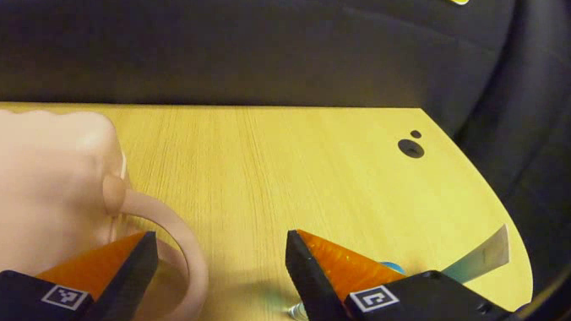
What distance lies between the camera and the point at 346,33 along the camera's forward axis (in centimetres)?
37.3

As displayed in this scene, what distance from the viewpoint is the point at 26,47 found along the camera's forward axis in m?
0.237

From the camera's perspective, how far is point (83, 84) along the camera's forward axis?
0.354 metres

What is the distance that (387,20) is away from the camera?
1.196ft

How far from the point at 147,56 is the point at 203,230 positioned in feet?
0.932

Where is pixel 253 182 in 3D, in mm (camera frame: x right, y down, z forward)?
(-42, 35, 368)

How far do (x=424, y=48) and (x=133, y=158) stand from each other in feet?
1.822

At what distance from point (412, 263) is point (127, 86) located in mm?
526

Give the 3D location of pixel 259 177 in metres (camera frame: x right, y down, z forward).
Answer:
(-0.035, 0.027, 0.378)

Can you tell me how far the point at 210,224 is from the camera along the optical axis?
30.7 cm

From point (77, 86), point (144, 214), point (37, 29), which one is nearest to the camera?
point (144, 214)

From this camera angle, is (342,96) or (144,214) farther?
(342,96)

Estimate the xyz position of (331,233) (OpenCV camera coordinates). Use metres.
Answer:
(0.060, 0.104, 0.328)

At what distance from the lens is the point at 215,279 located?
256 millimetres

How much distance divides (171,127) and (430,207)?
0.444m

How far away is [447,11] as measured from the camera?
1.212 feet

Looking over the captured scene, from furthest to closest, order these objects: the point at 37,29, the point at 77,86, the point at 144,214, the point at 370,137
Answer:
the point at 370,137
the point at 77,86
the point at 37,29
the point at 144,214

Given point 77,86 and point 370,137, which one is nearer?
point 77,86

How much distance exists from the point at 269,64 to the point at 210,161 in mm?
191

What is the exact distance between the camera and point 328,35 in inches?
14.57

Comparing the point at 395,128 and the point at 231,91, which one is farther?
the point at 395,128

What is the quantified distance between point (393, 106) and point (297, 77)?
27.2cm

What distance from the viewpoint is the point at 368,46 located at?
0.405 metres
